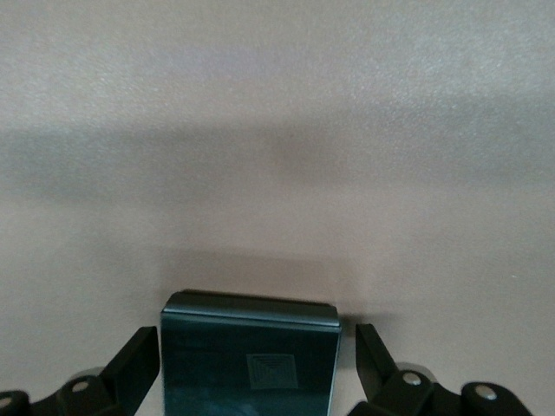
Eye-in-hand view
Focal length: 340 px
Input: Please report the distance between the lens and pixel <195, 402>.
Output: roughly 13.8 cm
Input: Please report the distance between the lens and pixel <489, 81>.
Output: roughly 11.9 cm
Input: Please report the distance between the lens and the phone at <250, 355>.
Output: roughly 13.1 cm
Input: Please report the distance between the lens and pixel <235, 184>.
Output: roughly 13.2 cm
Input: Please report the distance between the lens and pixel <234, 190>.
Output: roughly 13.3 cm
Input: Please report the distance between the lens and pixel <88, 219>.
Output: roughly 13.9 cm
